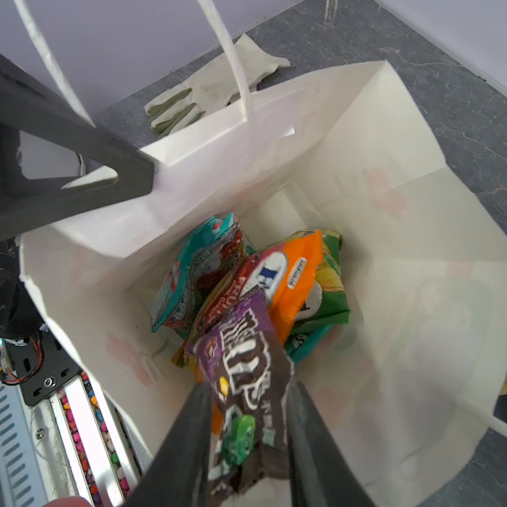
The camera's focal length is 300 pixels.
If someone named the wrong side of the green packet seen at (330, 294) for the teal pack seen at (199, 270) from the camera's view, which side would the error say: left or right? right
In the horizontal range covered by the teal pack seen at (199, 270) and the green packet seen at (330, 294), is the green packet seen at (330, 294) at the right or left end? right
